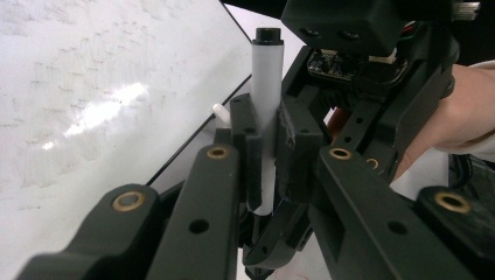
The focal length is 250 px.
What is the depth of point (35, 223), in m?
0.145
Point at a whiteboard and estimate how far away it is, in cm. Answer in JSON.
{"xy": [119, 67], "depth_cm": 20.0}
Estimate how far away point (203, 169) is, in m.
0.073
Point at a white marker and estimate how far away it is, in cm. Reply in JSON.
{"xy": [266, 43], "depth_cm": 9.2}
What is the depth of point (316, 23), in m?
0.095
